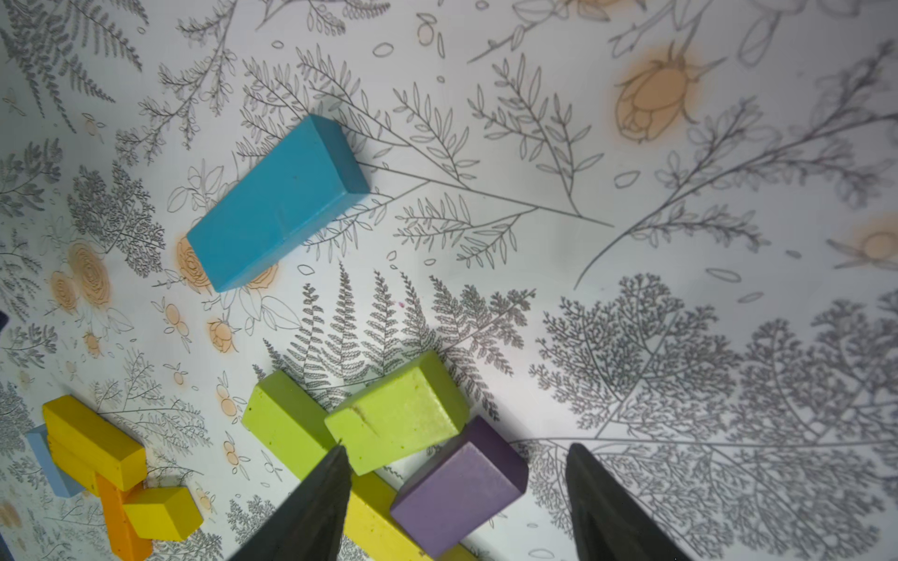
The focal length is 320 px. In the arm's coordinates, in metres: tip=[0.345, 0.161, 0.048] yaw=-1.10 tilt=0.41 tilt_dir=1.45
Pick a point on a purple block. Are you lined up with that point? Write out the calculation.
Purple block: pixel (462, 490)
Where the gripper would land: (485, 395)
Offset right in the picture ≈ -0.006 m
Offset up in the picture ≈ -0.033 m
Picture right, in the arm's axes = (cos(yaw), sin(yaw)) = (cos(-1.10), sin(-1.10)) = (0.454, -0.891)
Picture up, in the arm's axes = (-sin(yaw), cos(yaw)) = (0.891, 0.454)
Move = offset right × picture right + offset up × picture up = -0.006 × (0.454, -0.891) + (-0.033) × (0.891, 0.454) = (-0.032, -0.010) m
New position = tip + move = (0.345, 0.161) + (-0.032, -0.010) = (0.313, 0.151) m
Distance to move = √((-0.032)² + (-0.010)²) = 0.034 m
Lined up (within 0.02 m)? 0.034 ≥ 0.02, so no
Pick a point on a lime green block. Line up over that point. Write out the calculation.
Lime green block: pixel (396, 413)
Where the gripper would land: (485, 395)
Offset right in the picture ≈ -0.032 m
Offset up in the picture ≈ -0.005 m
Picture right, in the arm's axes = (cos(yaw), sin(yaw)) = (cos(-1.10), sin(-1.10)) = (0.454, -0.891)
Picture up, in the arm's axes = (-sin(yaw), cos(yaw)) = (0.891, 0.454)
Move = offset right × picture right + offset up × picture up = -0.032 × (0.454, -0.891) + (-0.005) × (0.891, 0.454) = (-0.019, 0.026) m
New position = tip + move = (0.345, 0.161) + (-0.019, 0.026) = (0.326, 0.187) m
Distance to move = √((-0.019)² + 0.026²) = 0.032 m
Already lined up (within 0.02 m)? 0.032 ≥ 0.02, so no
